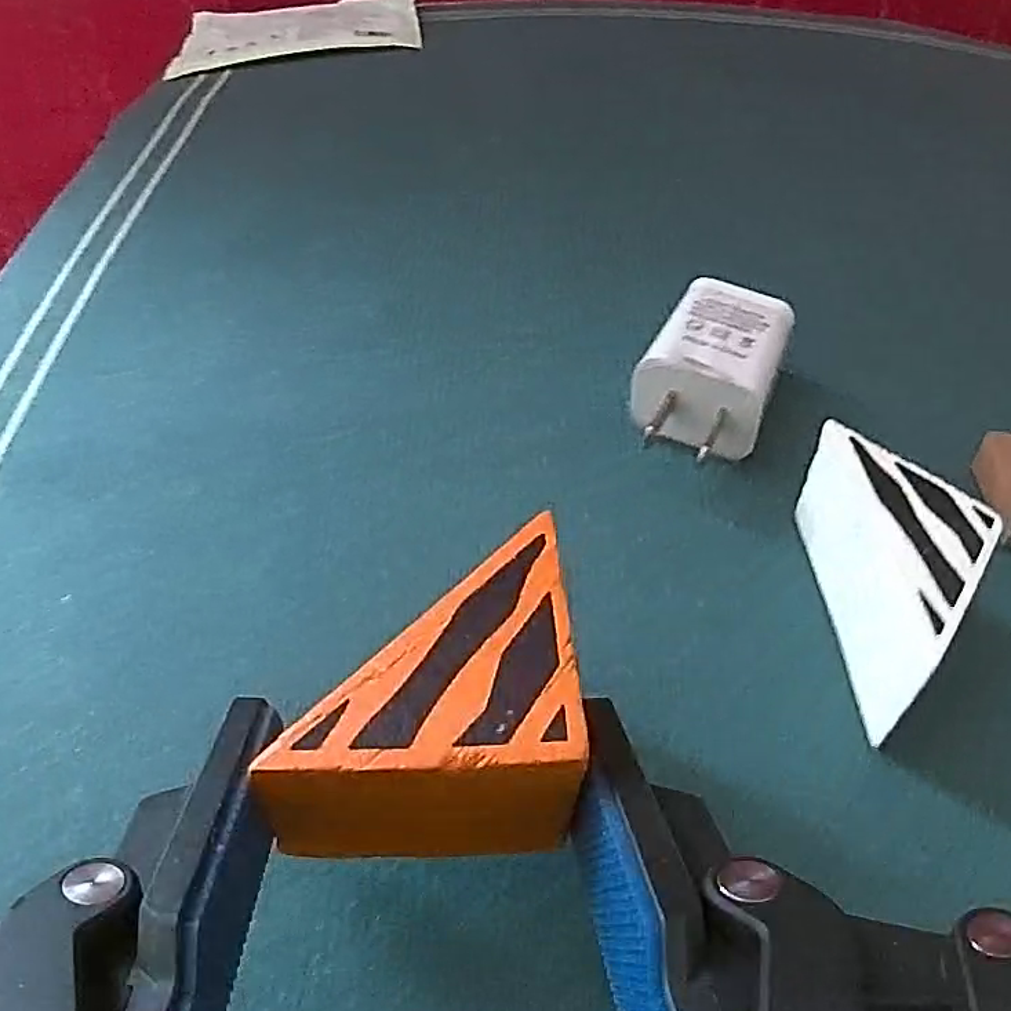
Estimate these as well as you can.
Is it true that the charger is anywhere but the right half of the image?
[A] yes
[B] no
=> [B]
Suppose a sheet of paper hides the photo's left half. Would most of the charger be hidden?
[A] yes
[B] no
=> [B]
